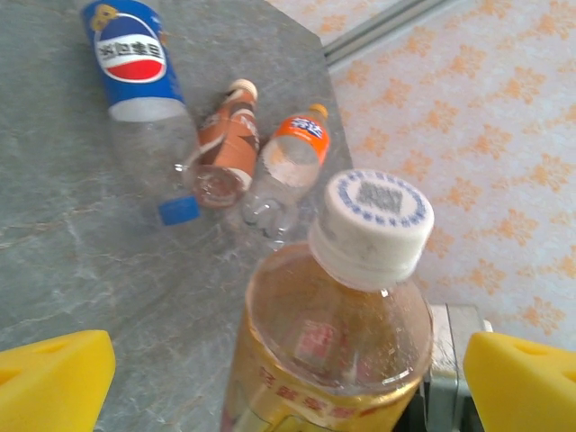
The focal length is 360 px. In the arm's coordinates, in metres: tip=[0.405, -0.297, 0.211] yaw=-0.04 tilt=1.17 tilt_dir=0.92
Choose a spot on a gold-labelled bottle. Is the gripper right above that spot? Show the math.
Gold-labelled bottle: at (333, 342)
Spot straight below the gripper: (253, 349)
Gap right in the picture ≈ 0.014 m
Gap up in the picture ≈ 0.002 m
Picture right, in the arm's axes = (cos(yaw), sin(yaw)) = (cos(-0.04), sin(-0.04)) = (0.999, -0.040)
Picture up, in the arm's axes = (-sin(yaw), cos(yaw)) = (0.040, 0.999)
Move = gap right × picture right + gap up × picture up = 0.014 × (0.999, -0.040) + 0.002 × (0.040, 0.999) = (0.014, 0.001) m
Target = tip + move = (0.405, -0.297) + (0.014, 0.001) = (0.419, -0.296) m
Distance to move = √(0.014² + 0.001²) = 0.014 m
Lined up (within 0.02 m)? 0.014 < 0.02, so yes
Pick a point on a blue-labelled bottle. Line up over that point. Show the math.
Blue-labelled bottle: at (136, 67)
Spot straight below the gripper: (253, 349)
Gap right in the picture ≈ 0.008 m (measured in the arm's xy plane; from this camera angle, the point appears left of the landing spot)
Gap up in the picture ≈ 0.196 m
Picture right, in the arm's axes = (cos(yaw), sin(yaw)) = (cos(-0.04), sin(-0.04)) = (0.999, -0.040)
Picture up, in the arm's axes = (-sin(yaw), cos(yaw)) = (0.040, 0.999)
Move = gap right × picture right + gap up × picture up = 0.008 × (0.999, -0.040) + 0.196 × (0.040, 0.999) = (0.016, 0.195) m
Target = tip + move = (0.405, -0.297) + (0.016, 0.195) = (0.421, -0.102) m
Distance to move = √(0.016² + 0.195²) = 0.196 m
Lined up already (within 0.02 m)? 0.196 ≥ 0.02, so no
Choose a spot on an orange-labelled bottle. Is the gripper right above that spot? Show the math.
Orange-labelled bottle: at (292, 157)
Spot straight below the gripper: (253, 349)
Gap right in the picture ≈ 0.181 m
Gap up in the picture ≈ 0.200 m
Picture right, in the arm's axes = (cos(yaw), sin(yaw)) = (cos(-0.04), sin(-0.04)) = (0.999, -0.040)
Picture up, in the arm's axes = (-sin(yaw), cos(yaw)) = (0.040, 0.999)
Move = gap right × picture right + gap up × picture up = 0.181 × (0.999, -0.040) + 0.200 × (0.040, 0.999) = (0.189, 0.193) m
Target = tip + move = (0.405, -0.297) + (0.189, 0.193) = (0.594, -0.104) m
Distance to move = √(0.189² + 0.193²) = 0.270 m
Lined up (within 0.02 m)? 0.270 ≥ 0.02, so no
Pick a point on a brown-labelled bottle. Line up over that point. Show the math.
Brown-labelled bottle: at (226, 148)
Spot straight below the gripper: (253, 349)
Gap right in the picture ≈ 0.091 m (measured in the arm's xy plane; from this camera angle, the point appears left of the landing spot)
Gap up in the picture ≈ 0.167 m
Picture right, in the arm's axes = (cos(yaw), sin(yaw)) = (cos(-0.04), sin(-0.04)) = (0.999, -0.040)
Picture up, in the arm's axes = (-sin(yaw), cos(yaw)) = (0.040, 0.999)
Move = gap right × picture right + gap up × picture up = 0.091 × (0.999, -0.040) + 0.167 × (0.040, 0.999) = (0.098, 0.163) m
Target = tip + move = (0.405, -0.297) + (0.098, 0.163) = (0.503, -0.134) m
Distance to move = √(0.098² + 0.163²) = 0.190 m
Lined up already (within 0.02 m)? 0.190 ≥ 0.02, so no
